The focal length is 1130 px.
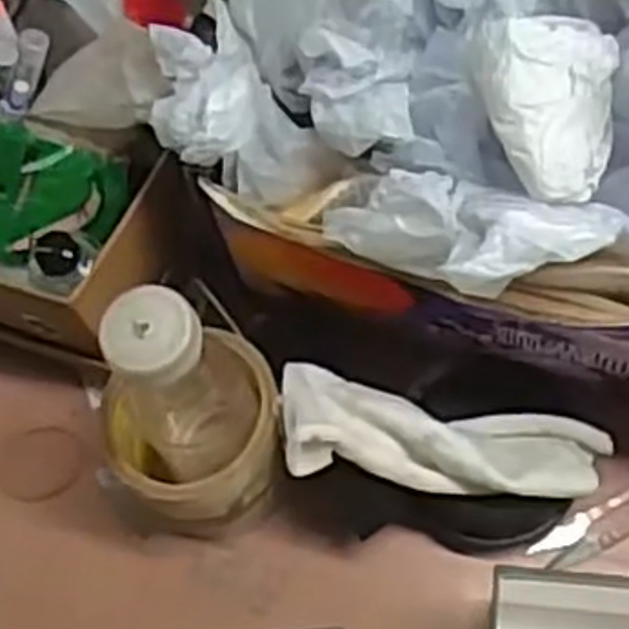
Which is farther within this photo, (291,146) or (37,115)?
(37,115)

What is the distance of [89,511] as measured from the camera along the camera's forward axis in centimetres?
64.1

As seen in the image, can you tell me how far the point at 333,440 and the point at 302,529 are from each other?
98 millimetres

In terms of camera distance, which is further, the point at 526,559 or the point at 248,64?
the point at 526,559

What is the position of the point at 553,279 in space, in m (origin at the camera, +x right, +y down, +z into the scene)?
(0.106, -0.016, 0.496)

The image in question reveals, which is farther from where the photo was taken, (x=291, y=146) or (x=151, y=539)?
(x=151, y=539)

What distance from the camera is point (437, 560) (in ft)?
1.947

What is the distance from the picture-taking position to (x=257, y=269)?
613mm

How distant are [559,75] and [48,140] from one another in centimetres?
29.6

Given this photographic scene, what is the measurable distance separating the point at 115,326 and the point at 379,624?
0.225 m

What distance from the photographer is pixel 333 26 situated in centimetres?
50.7

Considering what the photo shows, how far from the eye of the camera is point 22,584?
630 millimetres

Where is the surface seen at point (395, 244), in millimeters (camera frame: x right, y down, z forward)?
(34, -30, 477)

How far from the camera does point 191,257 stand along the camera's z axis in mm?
651

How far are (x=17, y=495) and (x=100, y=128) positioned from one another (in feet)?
0.682

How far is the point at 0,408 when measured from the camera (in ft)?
2.171

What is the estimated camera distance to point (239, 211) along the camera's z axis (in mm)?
536

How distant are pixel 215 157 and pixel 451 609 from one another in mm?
258

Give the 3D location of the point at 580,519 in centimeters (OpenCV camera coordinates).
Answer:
(14.1, 10.8, 60.2)

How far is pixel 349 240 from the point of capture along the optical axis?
1.591ft

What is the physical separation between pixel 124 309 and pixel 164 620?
21.5 centimetres
